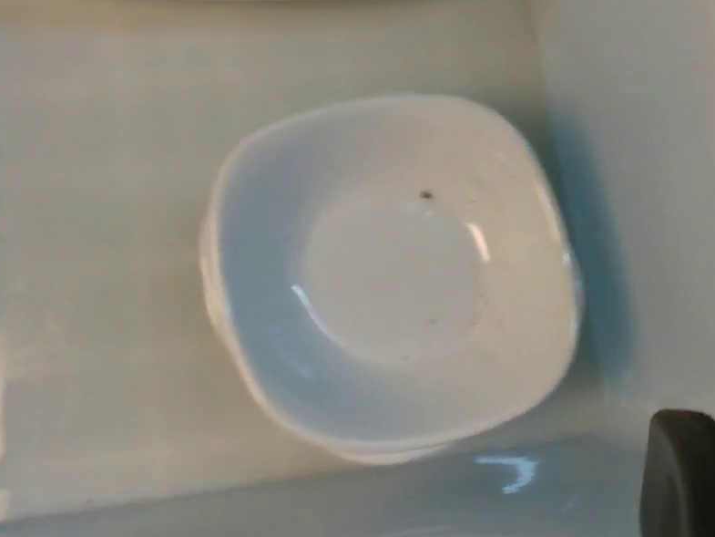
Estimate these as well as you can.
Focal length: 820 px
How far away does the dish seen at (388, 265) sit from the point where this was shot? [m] Roughly 0.312 m
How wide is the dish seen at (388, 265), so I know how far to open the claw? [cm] Roughly 12.7 cm
